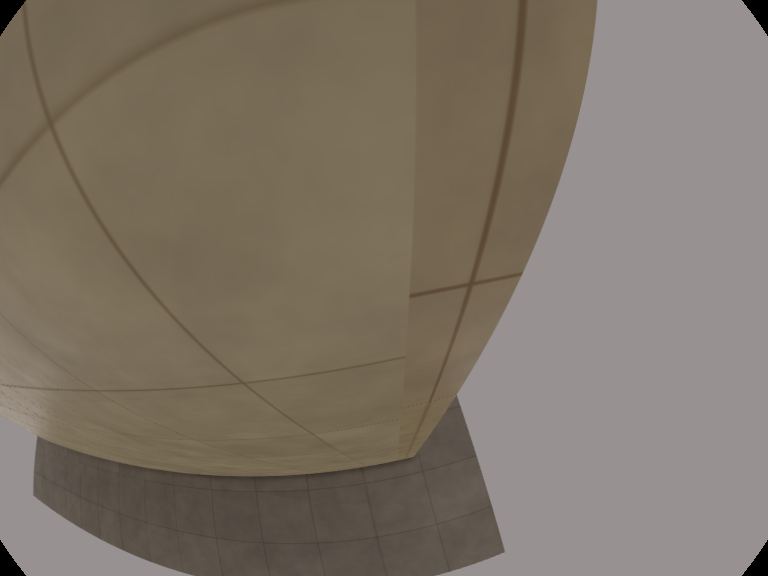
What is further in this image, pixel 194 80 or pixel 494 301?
pixel 494 301

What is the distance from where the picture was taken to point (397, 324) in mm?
221

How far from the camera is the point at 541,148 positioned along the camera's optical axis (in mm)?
121

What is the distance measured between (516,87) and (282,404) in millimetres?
380

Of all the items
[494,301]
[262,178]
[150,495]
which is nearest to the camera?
[262,178]

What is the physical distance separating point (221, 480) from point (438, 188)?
6.366 feet

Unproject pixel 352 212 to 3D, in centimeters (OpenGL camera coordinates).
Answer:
(-1.6, 3.8, -13.4)

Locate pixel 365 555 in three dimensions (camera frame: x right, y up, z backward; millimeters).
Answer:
(-98, -1417, -977)

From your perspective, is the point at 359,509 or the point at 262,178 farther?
the point at 359,509

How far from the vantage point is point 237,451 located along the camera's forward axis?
55.9cm

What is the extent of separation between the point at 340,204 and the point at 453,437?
1.63m

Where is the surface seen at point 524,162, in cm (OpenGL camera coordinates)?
(7.7, 6.8, -12.7)

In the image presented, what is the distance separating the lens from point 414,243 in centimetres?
15.8

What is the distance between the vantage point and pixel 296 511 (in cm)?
113.8

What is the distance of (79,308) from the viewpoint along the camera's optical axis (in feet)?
0.41

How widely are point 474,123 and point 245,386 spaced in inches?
12.01

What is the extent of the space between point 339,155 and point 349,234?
4.5cm

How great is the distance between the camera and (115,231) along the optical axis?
0.325 feet

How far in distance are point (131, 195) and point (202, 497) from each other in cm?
198.1

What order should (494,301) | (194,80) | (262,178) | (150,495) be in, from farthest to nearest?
(150,495)
(494,301)
(262,178)
(194,80)

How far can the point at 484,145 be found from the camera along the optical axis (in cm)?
11.7

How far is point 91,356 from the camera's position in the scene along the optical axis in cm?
16.9

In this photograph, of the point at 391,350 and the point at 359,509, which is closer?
the point at 391,350
